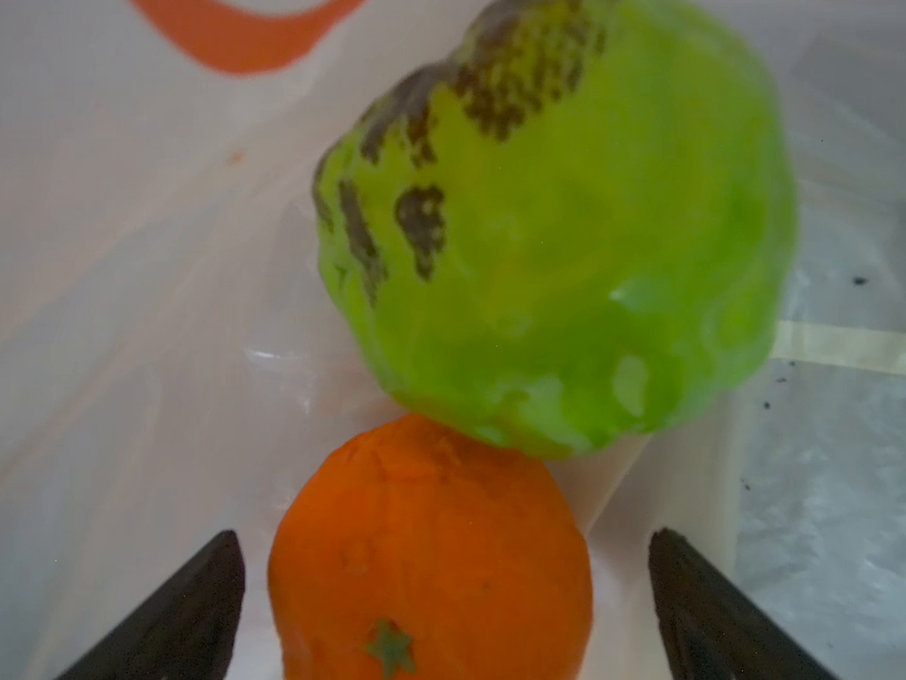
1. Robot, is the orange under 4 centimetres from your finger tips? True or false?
True
